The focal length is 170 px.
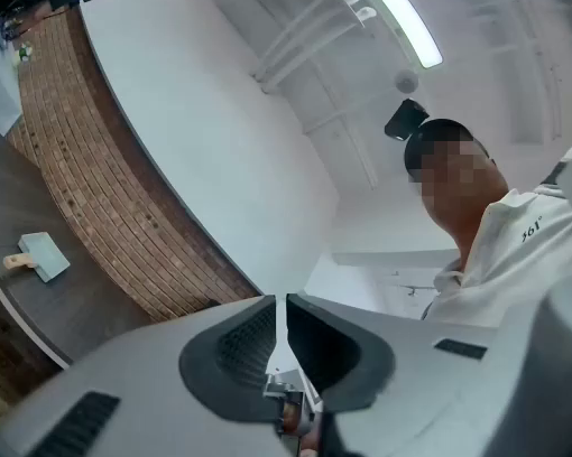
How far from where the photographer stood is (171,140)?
0.885m

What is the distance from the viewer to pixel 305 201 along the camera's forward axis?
1969 millimetres

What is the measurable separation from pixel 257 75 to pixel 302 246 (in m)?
1.967

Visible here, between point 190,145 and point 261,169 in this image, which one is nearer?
point 190,145

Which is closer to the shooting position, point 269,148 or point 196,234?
point 196,234

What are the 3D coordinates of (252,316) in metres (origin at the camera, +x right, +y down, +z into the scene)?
(-0.017, 0.046, 0.083)

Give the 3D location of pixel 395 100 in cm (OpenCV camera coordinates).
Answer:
(110.2, -124.2, 124.9)

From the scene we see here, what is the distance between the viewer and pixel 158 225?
97.8 cm

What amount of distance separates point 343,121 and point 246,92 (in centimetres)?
110.5

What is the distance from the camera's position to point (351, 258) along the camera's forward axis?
5.297 feet

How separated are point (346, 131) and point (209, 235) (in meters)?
1.810

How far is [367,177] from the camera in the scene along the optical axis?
6.443 feet

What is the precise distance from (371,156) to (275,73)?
1429mm

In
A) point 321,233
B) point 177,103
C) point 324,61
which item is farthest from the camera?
point 321,233

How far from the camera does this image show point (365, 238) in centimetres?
160.0

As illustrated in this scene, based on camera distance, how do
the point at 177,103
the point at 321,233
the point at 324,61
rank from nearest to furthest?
the point at 177,103, the point at 324,61, the point at 321,233

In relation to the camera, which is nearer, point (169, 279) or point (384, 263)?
point (169, 279)

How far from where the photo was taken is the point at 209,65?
3.248ft

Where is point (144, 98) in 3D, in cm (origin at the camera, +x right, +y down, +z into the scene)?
(-91.3, -83.1, 70.1)

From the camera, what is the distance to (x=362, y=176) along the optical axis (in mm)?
1993

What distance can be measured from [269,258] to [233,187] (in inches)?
28.13

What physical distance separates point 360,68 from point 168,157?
189.1cm

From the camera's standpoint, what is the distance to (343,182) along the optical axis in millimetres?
2179
